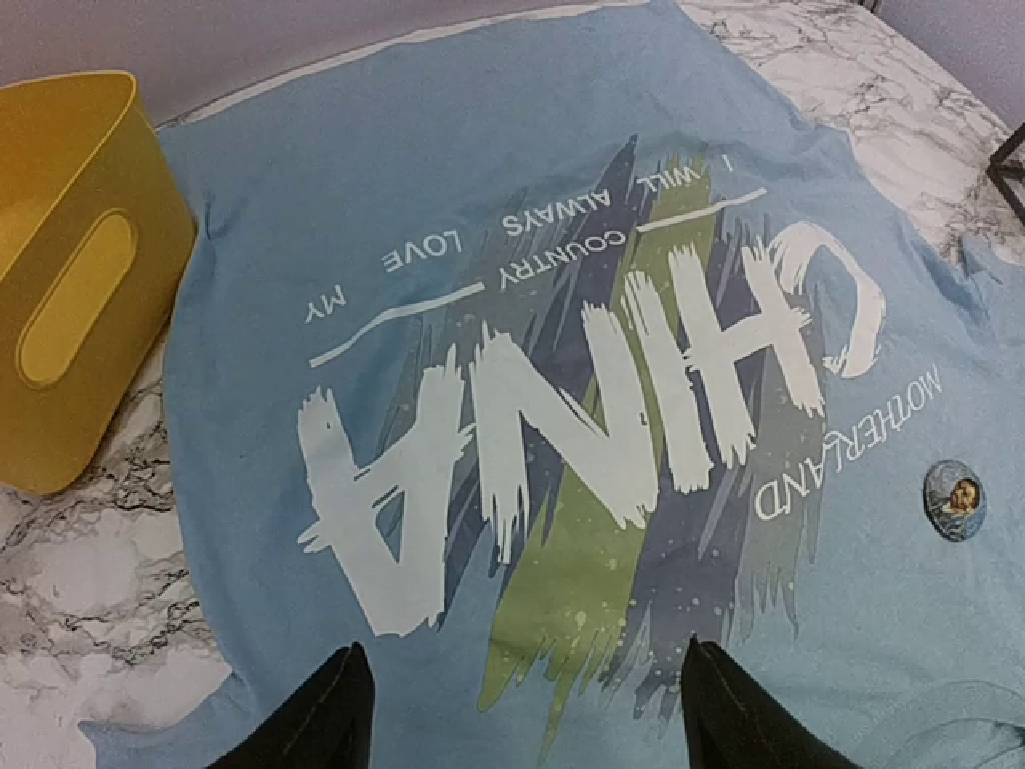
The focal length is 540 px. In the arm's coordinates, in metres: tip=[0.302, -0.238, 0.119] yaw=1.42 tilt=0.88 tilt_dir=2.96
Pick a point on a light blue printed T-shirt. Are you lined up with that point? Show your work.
Light blue printed T-shirt: at (570, 369)
Spot straight below the gripper: (520, 659)
Offset right in the picture ~ 0.025 m
Offset up in the picture ~ 0.124 m
Picture right, in the arm's axes = (cos(yaw), sin(yaw)) = (cos(1.42), sin(1.42)) = (0.150, 0.989)
Picture up, in the arm's axes = (-sin(yaw), cos(yaw)) = (-0.989, 0.150)
Move = offset right * picture right + offset up * picture up = 0.025 * (0.150, 0.989) + 0.124 * (-0.989, 0.150) = (-0.119, 0.043) m
New position = tip + move = (0.302, -0.238) + (-0.119, 0.043) = (0.183, -0.195) m
Length of the move = sqrt((-0.119)**2 + 0.043**2) = 0.127 m
Lined up (within 0.02 m)? 0.127 >= 0.02, so no
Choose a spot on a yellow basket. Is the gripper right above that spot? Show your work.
Yellow basket: at (98, 233)
Spot straight below the gripper: (520, 659)
Offset right in the picture ~ -0.180 m
Offset up in the picture ~ 0.149 m
Picture right, in the arm's axes = (cos(yaw), sin(yaw)) = (cos(1.42), sin(1.42)) = (0.150, 0.989)
Picture up, in the arm's axes = (-sin(yaw), cos(yaw)) = (-0.989, 0.150)
Move = offset right * picture right + offset up * picture up = -0.180 * (0.150, 0.989) + 0.149 * (-0.989, 0.150) = (-0.174, -0.156) m
New position = tip + move = (0.302, -0.238) + (-0.174, -0.156) = (0.128, -0.394) m
Length of the move = sqrt((-0.174)**2 + (-0.156)**2) = 0.234 m
Lined up (within 0.02 m)? 0.234 >= 0.02, so no
